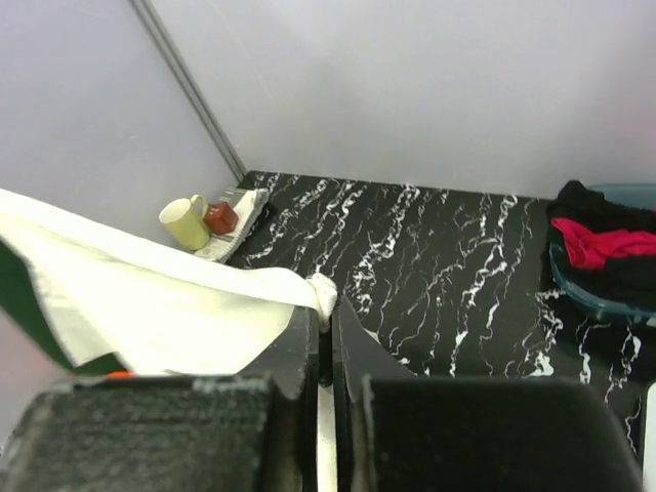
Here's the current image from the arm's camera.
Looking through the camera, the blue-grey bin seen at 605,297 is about 55 cm away.
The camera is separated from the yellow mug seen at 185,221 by 93 cm.
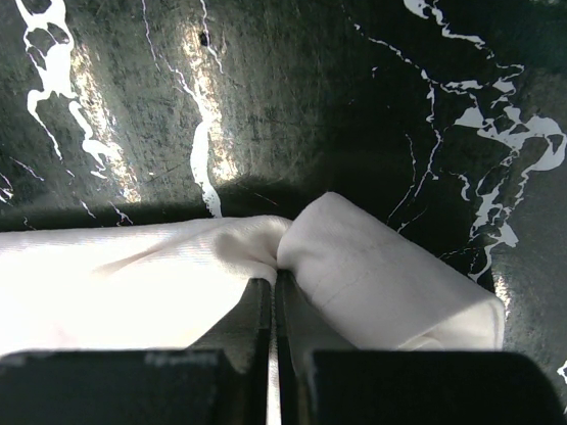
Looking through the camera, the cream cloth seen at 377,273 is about 11 cm away.
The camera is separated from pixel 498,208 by 12 cm.
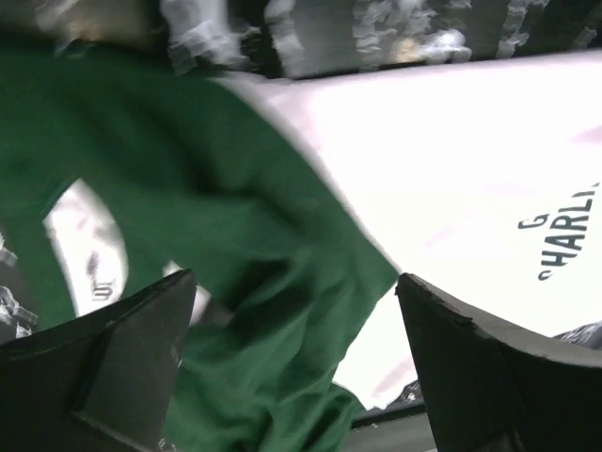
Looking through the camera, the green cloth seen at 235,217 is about 19 cm away.
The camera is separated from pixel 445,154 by 24 cm.
